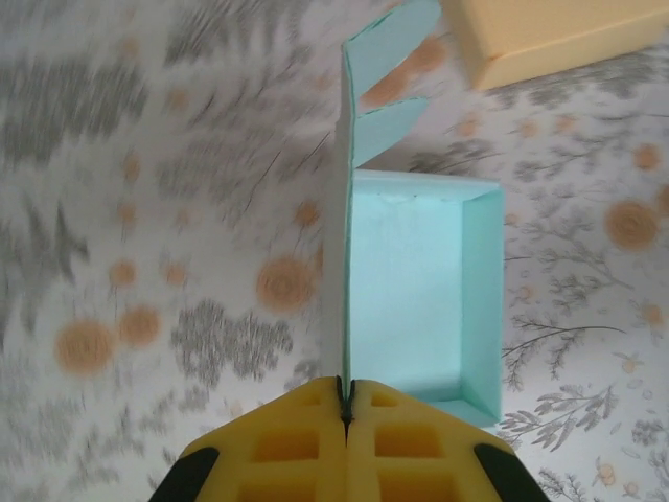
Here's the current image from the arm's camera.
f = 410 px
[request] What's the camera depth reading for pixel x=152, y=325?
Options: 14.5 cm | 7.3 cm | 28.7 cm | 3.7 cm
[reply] 28.7 cm
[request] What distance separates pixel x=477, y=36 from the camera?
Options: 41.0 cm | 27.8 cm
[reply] 27.8 cm
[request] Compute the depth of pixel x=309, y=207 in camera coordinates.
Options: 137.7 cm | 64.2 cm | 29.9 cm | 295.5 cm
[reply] 29.9 cm
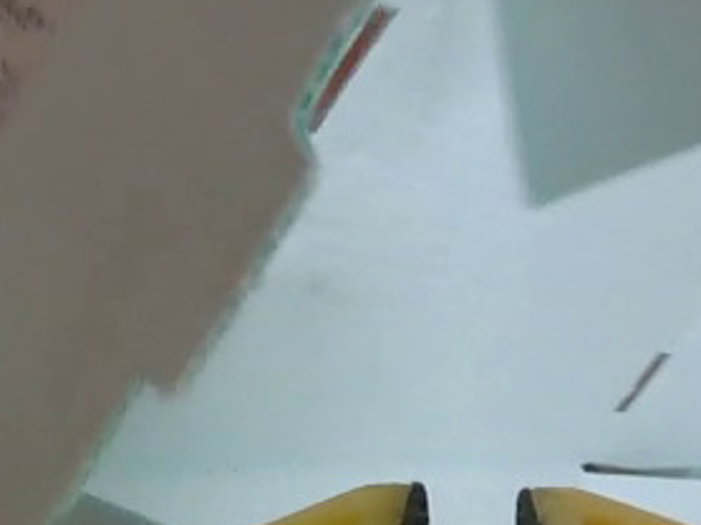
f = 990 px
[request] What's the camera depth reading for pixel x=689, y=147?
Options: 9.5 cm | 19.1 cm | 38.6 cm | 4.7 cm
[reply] 9.5 cm
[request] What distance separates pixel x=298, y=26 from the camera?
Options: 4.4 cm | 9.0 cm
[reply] 9.0 cm
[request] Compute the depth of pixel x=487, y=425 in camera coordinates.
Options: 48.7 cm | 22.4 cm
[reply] 22.4 cm
